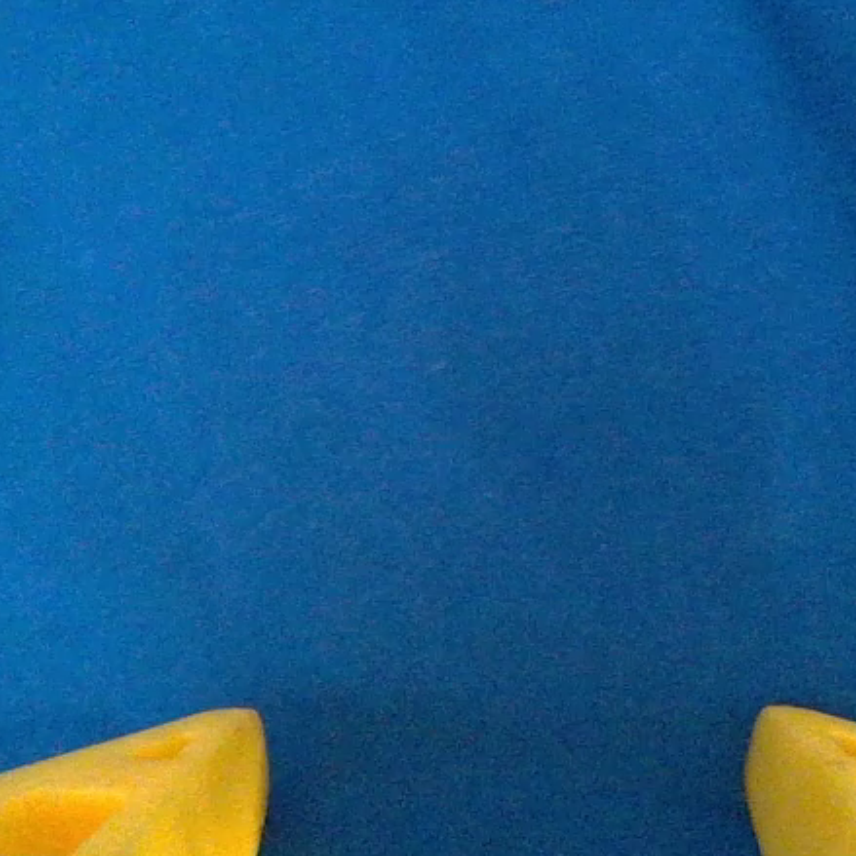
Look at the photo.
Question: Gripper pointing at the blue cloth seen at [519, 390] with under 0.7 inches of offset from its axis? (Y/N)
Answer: N

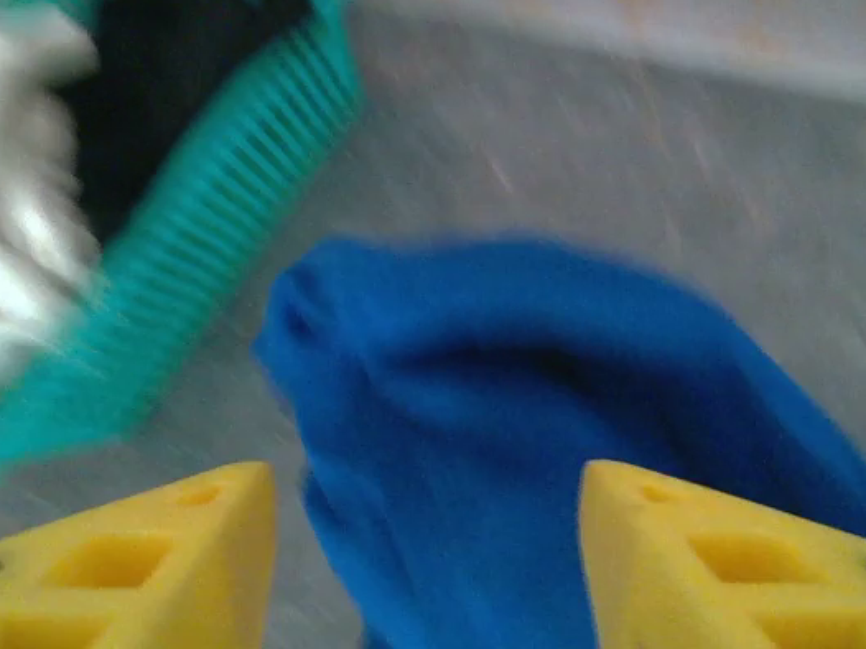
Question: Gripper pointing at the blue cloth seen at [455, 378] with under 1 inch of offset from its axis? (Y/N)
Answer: N

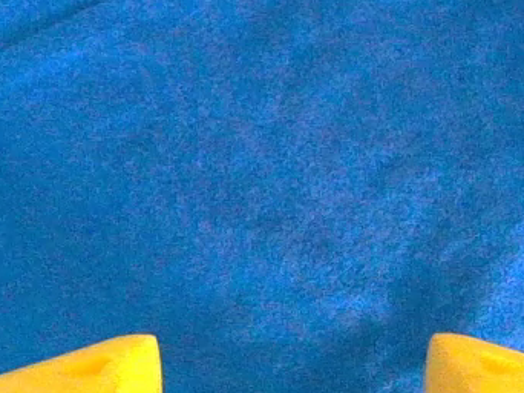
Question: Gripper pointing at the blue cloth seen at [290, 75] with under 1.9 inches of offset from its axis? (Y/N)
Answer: Y

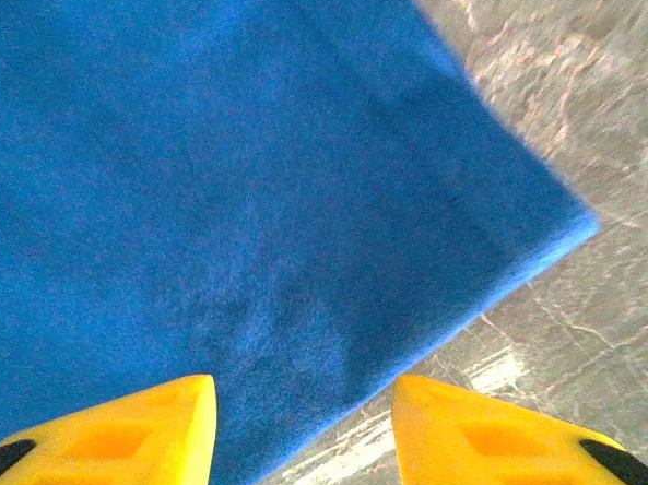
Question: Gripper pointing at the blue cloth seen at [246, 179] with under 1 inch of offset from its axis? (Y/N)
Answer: N

